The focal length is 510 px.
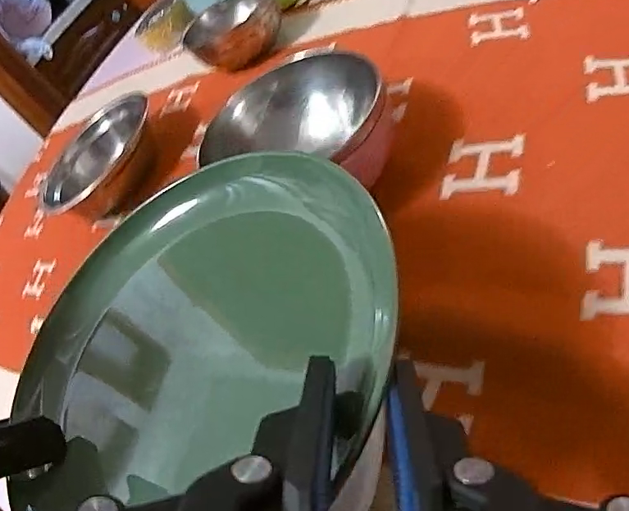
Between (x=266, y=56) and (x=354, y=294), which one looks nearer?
(x=354, y=294)

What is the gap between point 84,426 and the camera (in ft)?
0.605

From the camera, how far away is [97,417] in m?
0.184

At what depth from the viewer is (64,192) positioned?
48.3 centimetres

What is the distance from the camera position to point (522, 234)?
0.243 metres

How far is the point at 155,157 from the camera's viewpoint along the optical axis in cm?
46.6

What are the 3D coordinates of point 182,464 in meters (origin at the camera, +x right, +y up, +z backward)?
(-0.045, -0.069, -0.153)

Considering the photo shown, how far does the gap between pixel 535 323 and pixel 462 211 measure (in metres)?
0.082

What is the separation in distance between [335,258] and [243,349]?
0.137 ft

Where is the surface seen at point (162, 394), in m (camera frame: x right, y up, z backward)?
(-0.055, -0.050, -0.171)

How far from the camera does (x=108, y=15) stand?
1.613m

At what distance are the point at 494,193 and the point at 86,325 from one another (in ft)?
0.726

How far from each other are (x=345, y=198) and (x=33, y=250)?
499 millimetres

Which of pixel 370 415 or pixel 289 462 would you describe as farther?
pixel 370 415

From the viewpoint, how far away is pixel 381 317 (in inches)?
4.82

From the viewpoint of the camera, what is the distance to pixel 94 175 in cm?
50.4

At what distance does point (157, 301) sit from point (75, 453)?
0.075 m

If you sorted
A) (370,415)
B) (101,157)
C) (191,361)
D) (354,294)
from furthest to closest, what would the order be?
(101,157) > (191,361) > (354,294) > (370,415)

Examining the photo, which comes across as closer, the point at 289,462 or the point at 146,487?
the point at 289,462

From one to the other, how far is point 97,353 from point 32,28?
1.665 m

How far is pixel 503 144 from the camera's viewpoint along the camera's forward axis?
0.280 meters

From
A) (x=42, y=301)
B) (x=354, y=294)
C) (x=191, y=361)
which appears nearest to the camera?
(x=354, y=294)

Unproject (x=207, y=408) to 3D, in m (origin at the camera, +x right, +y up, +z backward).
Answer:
(-0.035, -0.049, -0.156)
